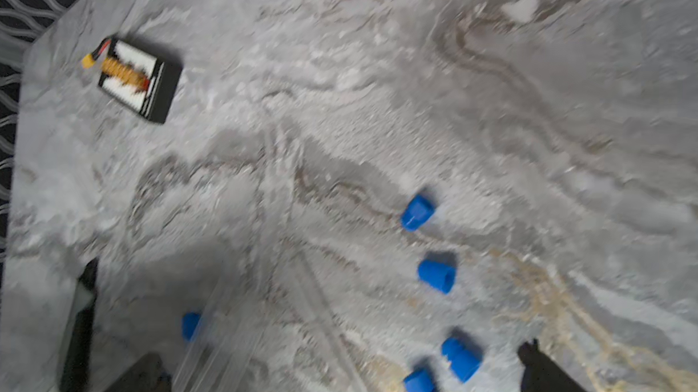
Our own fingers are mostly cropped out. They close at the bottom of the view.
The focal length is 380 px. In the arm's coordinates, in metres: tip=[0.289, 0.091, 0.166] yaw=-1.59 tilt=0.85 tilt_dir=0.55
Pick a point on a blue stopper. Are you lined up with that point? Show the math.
Blue stopper: at (437, 274)
Going straight down, the gripper lands at: (492, 308)
Error right in the image: about -0.028 m
Error up in the image: about 0.017 m
Image right, in the arm's axes = (cos(yaw), sin(yaw)) = (cos(-1.59), sin(-1.59)) = (-0.019, -1.000)
Image up, in the arm's axes = (-sin(yaw), cos(yaw)) = (1.000, -0.019)
Move = error right * image right + error up * image up = -0.028 * (-0.019, -1.000) + 0.017 * (1.000, -0.019) = (0.018, 0.028) m
New position = tip + move = (0.289, 0.091) + (0.018, 0.028) = (0.307, 0.119) m
Length of the move = sqrt(0.018^2 + 0.028^2) = 0.033 m
Lined up (within 0.02 m)? 0.033 >= 0.02, so no
